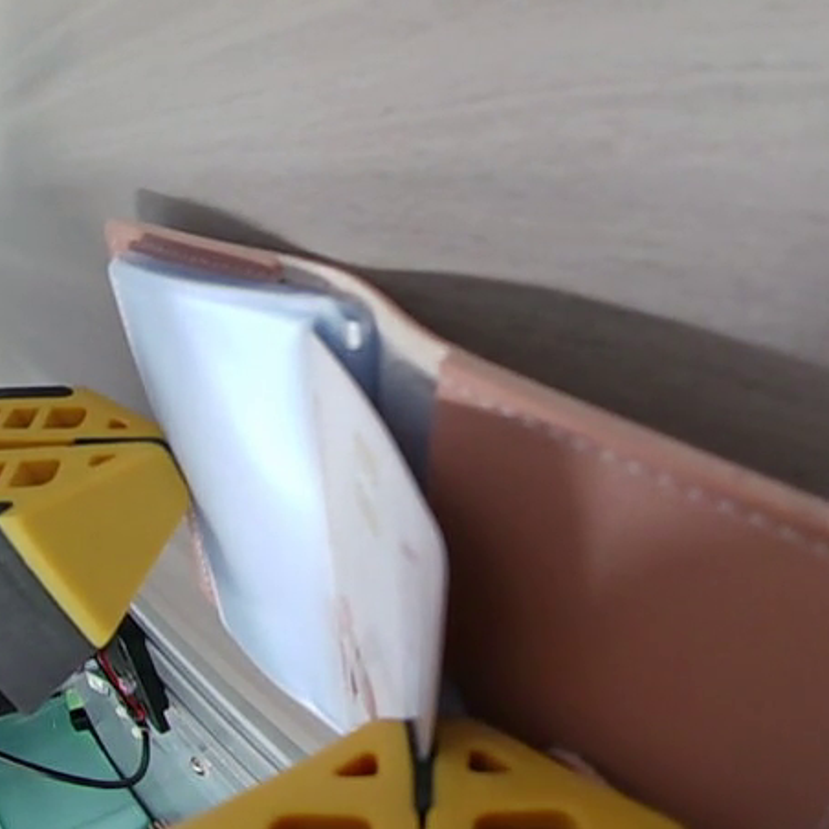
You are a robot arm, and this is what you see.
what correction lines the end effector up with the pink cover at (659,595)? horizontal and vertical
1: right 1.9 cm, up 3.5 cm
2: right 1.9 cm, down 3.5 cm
1
